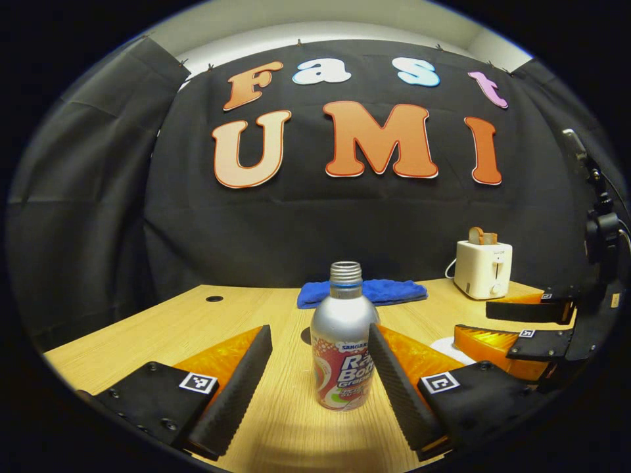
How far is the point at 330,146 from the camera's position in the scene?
569 mm

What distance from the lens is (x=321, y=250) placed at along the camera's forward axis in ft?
1.981

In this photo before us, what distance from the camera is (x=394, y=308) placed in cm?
43.9

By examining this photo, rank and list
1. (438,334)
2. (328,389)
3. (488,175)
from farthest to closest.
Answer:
(488,175) → (438,334) → (328,389)

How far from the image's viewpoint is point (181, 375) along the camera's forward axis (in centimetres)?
5.9

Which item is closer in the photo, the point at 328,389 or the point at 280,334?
the point at 328,389

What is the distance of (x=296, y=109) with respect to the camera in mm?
562

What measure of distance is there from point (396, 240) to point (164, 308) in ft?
2.258

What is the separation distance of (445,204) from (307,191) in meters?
0.432

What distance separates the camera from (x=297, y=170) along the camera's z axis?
1.896 feet

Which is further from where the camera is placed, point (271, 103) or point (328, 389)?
point (271, 103)

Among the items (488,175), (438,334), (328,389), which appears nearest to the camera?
(328,389)

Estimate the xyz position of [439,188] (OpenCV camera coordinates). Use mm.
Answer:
(388, -173, 563)

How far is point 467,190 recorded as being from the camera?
550 millimetres

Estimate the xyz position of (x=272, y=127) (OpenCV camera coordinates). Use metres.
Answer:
(-0.134, -0.389, 0.567)

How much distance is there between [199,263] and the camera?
621mm

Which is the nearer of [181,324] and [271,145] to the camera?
[181,324]

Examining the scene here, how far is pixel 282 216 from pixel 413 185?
1.327 ft

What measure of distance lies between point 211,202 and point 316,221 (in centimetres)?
34.0

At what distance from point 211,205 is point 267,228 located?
0.206 meters

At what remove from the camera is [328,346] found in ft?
0.472

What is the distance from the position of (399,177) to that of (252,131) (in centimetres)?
48.9

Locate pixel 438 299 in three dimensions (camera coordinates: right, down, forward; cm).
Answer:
(31.4, 18.3, 45.1)
